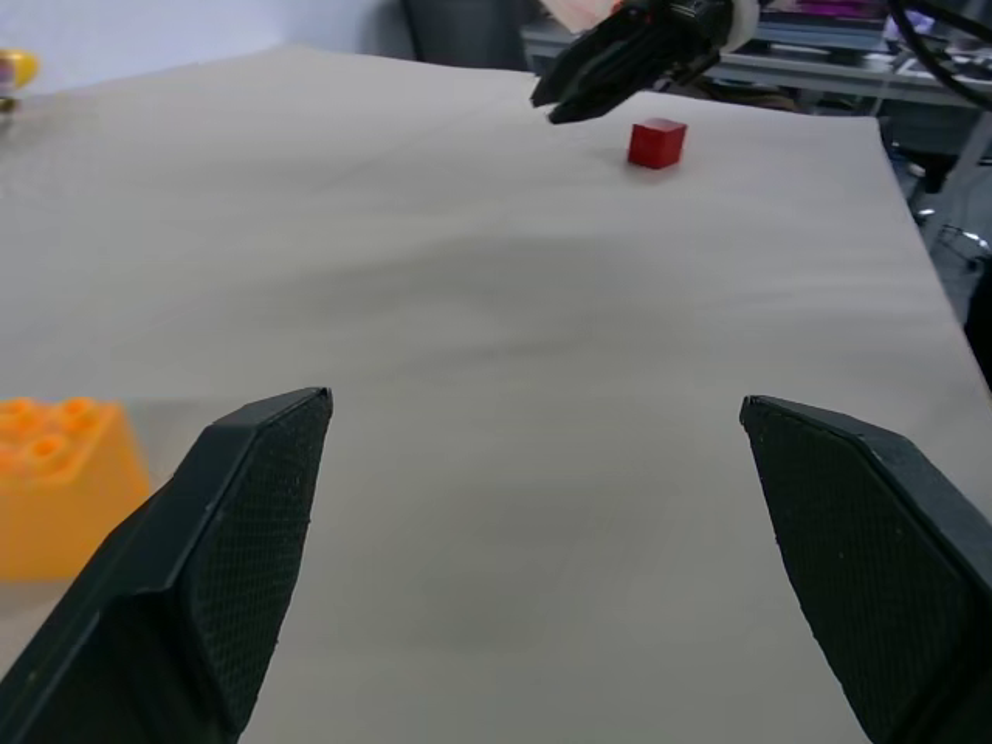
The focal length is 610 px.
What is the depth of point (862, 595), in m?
0.070
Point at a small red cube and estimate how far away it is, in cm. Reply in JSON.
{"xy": [654, 143], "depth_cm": 48.1}
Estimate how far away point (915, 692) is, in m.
0.062
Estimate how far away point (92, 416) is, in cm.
16.4
